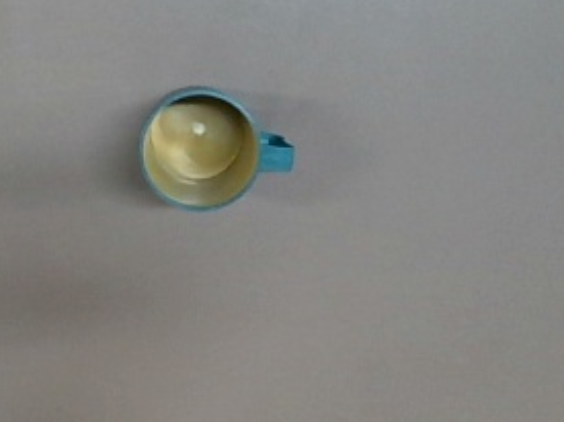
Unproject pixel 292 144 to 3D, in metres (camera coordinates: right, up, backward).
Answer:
(0.006, 0.052, -0.626)

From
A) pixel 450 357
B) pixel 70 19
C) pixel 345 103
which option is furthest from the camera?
pixel 450 357

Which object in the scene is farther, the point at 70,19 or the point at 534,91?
the point at 534,91

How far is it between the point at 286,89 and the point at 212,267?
15.3 centimetres

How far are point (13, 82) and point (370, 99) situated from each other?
0.275m

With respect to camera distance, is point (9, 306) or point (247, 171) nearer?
point (247, 171)

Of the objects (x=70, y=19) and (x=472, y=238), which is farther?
(x=472, y=238)

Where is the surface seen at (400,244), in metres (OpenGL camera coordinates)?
(0.092, -0.027, -0.655)

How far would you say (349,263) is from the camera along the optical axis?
2.145ft

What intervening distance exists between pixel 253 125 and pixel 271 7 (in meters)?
0.095

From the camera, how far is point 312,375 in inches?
26.43

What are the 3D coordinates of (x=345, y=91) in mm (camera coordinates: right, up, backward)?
(46, 92, -624)

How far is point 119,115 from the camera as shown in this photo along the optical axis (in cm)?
60.7

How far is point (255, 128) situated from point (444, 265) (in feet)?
0.650

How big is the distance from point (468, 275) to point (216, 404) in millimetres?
232

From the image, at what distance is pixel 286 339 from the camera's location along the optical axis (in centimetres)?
66.2

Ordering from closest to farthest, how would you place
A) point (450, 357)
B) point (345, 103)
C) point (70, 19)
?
point (70, 19), point (345, 103), point (450, 357)

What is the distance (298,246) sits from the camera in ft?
2.120

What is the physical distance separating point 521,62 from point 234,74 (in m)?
0.217

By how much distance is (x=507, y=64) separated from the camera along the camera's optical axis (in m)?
0.633

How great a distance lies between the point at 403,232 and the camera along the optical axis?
653 millimetres

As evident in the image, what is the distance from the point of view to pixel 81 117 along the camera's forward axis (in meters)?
0.604

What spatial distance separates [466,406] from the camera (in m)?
0.692
